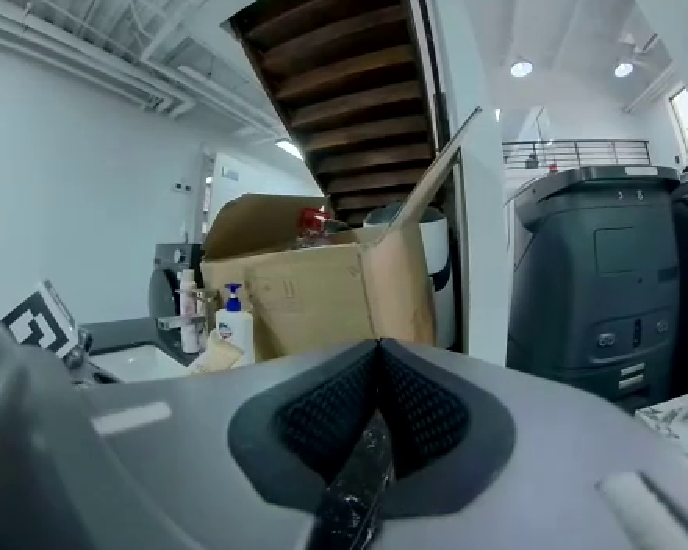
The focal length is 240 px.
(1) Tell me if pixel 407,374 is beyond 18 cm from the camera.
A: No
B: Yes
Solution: A: No
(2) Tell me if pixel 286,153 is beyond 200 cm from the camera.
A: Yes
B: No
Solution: A: Yes
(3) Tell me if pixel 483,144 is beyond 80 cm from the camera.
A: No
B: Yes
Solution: A: No
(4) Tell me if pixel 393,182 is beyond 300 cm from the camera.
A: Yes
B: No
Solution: B: No
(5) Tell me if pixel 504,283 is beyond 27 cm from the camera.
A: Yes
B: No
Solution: A: Yes
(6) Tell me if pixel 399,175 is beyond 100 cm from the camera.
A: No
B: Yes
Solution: B: Yes
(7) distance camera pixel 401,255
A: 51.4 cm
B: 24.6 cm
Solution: A: 51.4 cm
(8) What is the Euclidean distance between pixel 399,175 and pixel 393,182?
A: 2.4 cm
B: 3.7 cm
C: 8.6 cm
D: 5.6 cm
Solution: C: 8.6 cm
